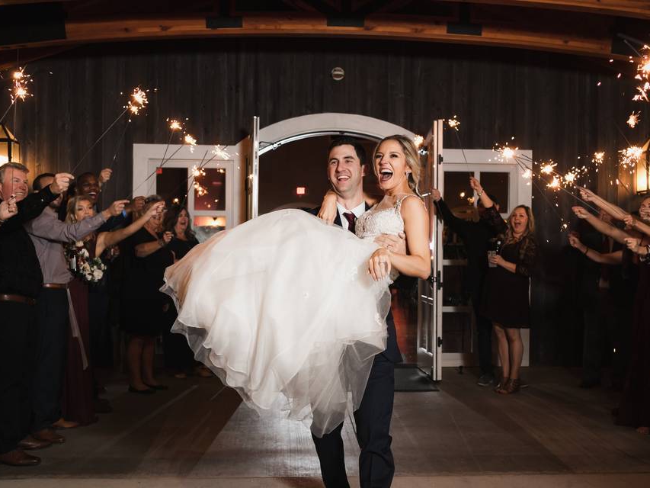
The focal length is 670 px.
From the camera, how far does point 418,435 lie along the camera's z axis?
4.46m

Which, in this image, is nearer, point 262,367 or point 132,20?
point 262,367

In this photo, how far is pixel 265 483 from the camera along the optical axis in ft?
11.4

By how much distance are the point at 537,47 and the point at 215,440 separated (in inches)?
188

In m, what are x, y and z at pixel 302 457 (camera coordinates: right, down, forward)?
(-0.13, 1.26, 3.96)

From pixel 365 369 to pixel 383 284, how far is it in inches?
13.0

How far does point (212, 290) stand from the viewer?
256 cm

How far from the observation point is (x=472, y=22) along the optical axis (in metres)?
6.54

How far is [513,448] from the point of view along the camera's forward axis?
413cm

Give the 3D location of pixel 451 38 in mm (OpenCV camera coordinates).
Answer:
(1243, -2018, 6587)

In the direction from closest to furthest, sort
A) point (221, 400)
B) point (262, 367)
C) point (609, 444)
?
point (262, 367) → point (609, 444) → point (221, 400)

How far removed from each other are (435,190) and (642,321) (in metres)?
2.26

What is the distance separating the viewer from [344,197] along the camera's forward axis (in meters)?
3.00

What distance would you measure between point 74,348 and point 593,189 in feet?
18.4

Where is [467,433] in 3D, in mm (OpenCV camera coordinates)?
(958, 1273, 4504)

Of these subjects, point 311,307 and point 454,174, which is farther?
point 454,174

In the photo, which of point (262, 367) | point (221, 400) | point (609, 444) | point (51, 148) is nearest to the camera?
point (262, 367)

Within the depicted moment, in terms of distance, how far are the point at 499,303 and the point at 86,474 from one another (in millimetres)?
3647

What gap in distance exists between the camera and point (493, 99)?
7361 millimetres

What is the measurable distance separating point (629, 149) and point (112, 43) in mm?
5717

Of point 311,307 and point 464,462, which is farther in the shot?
point 464,462

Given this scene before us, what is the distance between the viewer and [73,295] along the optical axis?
15.2 feet

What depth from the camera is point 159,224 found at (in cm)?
583
